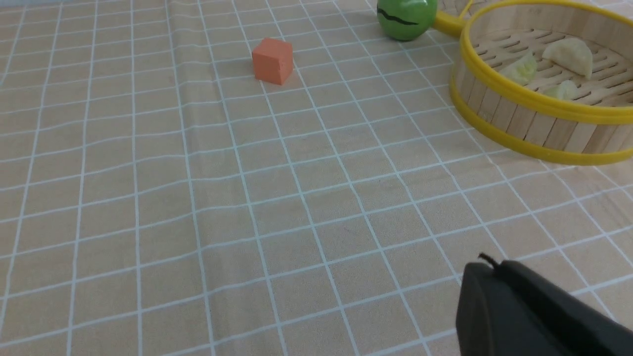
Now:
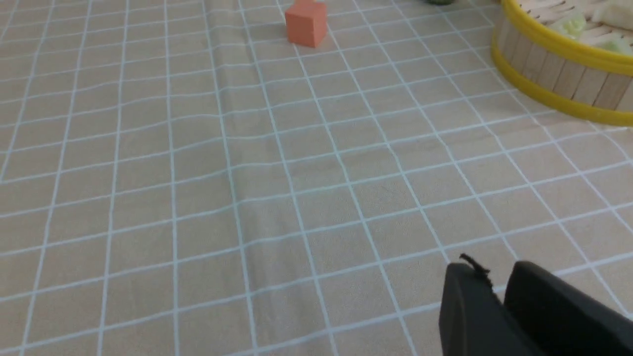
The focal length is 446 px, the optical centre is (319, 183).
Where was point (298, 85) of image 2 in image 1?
[265, 123]
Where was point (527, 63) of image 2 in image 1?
[482, 104]
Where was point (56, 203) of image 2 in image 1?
[18, 251]
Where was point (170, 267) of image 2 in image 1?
[134, 317]
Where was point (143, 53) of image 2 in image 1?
[109, 90]
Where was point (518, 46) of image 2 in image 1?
[472, 89]
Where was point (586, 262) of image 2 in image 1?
hidden
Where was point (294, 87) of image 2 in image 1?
[261, 126]
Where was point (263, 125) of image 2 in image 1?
[229, 165]
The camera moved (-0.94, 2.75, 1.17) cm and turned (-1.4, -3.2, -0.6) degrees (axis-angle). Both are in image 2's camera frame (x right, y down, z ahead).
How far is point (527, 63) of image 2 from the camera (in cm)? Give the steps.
Same point in image 1: (482, 104)
Lens distortion: small
Without the rotation = (482, 104) rotated by (1.4, 3.2, 0.6) degrees = (513, 93)
Shift in y = 93 - 63 = 30 px
Pixels from centre = 93 - 183 = -90 px
Depth = (focal length * move down - pixels from centre * move ahead) / shift = (446 * 2.75 - (-90) * 1.17) / 30 = (1226.5 - (-105.3)) / 30 = 1331.8 / 30 = 44.4 cm
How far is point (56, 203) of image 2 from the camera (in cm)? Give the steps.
Same point in image 1: (18, 251)
Lens distortion: small
Without the rotation = (18, 251) rotated by (1.4, 3.2, 0.6) degrees = (53, 235)
Shift in y = 235 - 203 = 32 px
Pixels from centre = 235 - 183 = 52 px
Depth = (focal length * move down - pixels from centre * move ahead) / shift = (446 * 2.75 - 52 * 1.17) / 32 = (1226.5 - 60.84) / 32 = 1165.66 / 32 = 36.4 cm
